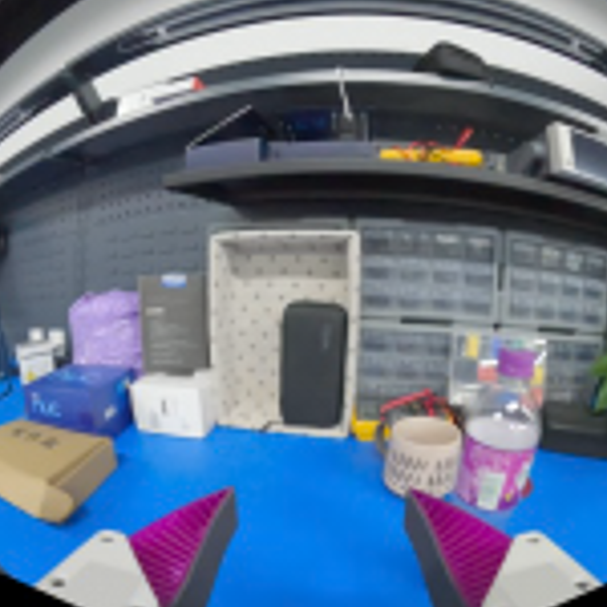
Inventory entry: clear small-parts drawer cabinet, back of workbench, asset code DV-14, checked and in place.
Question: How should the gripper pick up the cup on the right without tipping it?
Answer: It should close gently around the cup's sides, keep it upright and avoid knocking the bottle right beside it.

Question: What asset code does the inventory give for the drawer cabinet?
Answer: The inventory lists the drawer cabinet's asset code as DV-14.

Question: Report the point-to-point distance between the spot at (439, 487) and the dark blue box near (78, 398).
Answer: Around 560 millimeters.

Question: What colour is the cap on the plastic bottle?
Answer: The bottle's cap is purple.

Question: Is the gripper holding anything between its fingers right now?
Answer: No, the space between the fingers is empty.

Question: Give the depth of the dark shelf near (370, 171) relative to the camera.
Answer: Around 498 millimeters.

